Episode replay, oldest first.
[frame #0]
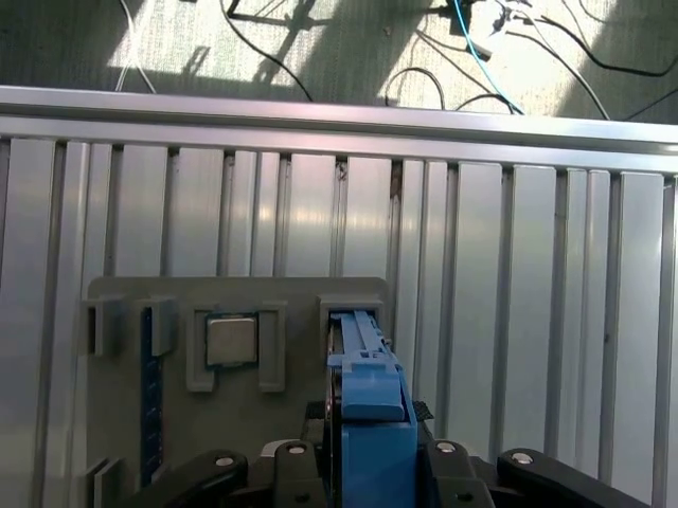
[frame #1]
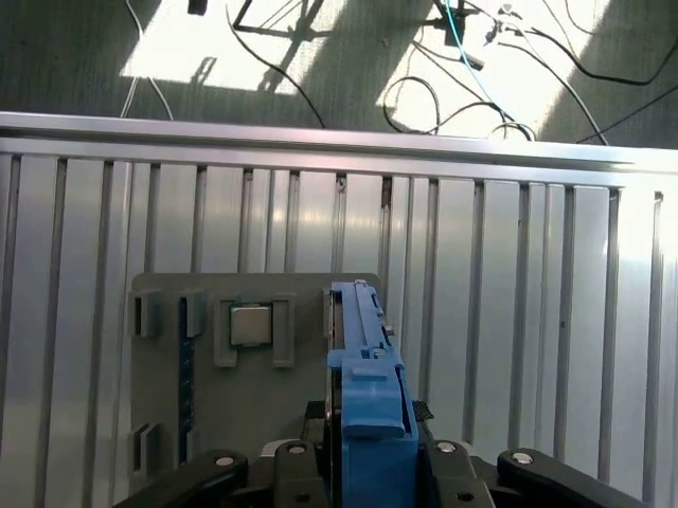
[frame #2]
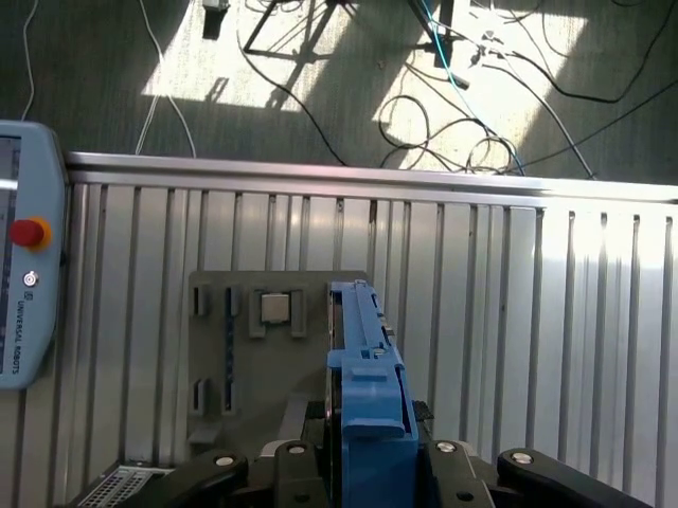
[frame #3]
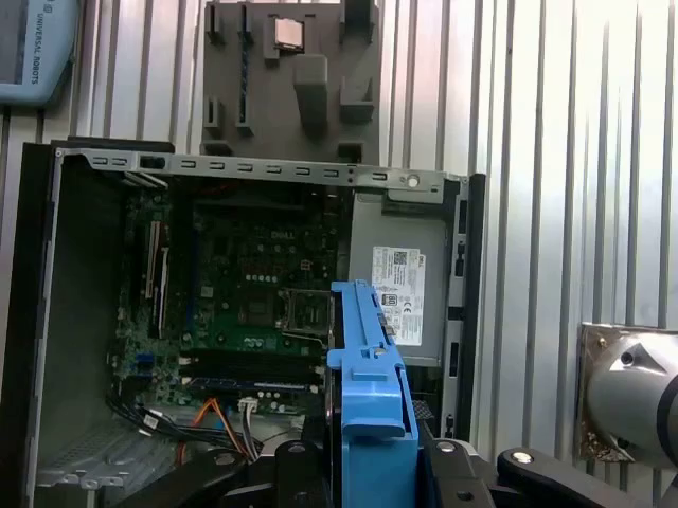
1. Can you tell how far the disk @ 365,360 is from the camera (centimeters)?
The depth is 15.1 cm.
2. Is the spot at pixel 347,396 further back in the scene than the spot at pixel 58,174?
Nope
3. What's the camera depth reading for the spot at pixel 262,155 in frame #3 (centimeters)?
I'd say 48.7 cm.
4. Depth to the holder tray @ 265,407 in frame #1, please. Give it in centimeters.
About 34.5 cm from the camera.
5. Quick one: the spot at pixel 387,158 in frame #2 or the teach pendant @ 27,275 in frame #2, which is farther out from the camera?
The more distant is the spot at pixel 387,158 in frame #2.
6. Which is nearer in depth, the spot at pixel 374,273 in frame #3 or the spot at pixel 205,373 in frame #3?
Pretty sure it's the spot at pixel 374,273 in frame #3.
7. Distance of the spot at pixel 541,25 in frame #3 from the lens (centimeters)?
I'd say 51.4 cm.
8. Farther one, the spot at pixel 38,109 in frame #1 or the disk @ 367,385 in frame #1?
The spot at pixel 38,109 in frame #1 is the farther one.
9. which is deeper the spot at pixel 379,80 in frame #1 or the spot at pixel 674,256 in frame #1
The spot at pixel 379,80 in frame #1, I'd say.
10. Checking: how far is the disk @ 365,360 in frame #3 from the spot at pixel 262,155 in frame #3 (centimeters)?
Somewhere around 38.3 cm.
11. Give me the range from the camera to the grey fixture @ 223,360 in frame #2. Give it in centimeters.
47.7 cm or so.
